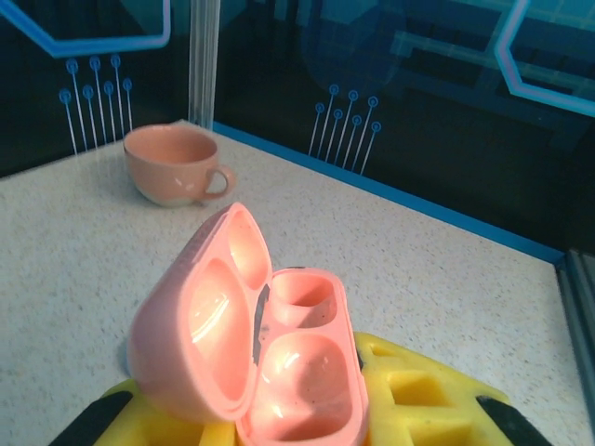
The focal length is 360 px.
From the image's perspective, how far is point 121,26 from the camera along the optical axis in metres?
0.544

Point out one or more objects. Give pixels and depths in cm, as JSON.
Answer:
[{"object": "open pink case", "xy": [271, 344], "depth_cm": 7.2}]

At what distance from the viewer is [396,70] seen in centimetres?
58.0

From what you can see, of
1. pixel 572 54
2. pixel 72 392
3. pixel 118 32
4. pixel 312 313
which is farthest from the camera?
pixel 118 32

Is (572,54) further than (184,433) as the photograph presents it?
Yes

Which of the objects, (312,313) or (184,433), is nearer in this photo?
(184,433)

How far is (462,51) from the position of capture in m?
0.530

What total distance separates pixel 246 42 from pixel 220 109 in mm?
151

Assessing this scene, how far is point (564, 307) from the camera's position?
46.9cm

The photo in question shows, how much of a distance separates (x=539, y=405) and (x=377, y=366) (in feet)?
1.186

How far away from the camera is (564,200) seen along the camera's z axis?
55.5 centimetres

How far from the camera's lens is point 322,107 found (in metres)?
0.662

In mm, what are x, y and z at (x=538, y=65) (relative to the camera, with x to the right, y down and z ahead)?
(336, -218, 498)

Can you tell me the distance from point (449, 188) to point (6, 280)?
2.032ft

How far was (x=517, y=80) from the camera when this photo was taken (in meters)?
0.516

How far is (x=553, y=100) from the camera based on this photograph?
507 millimetres

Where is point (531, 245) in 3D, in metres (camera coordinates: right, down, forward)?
(0.388, 0.039, 0.595)

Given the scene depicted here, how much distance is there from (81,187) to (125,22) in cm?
26.7
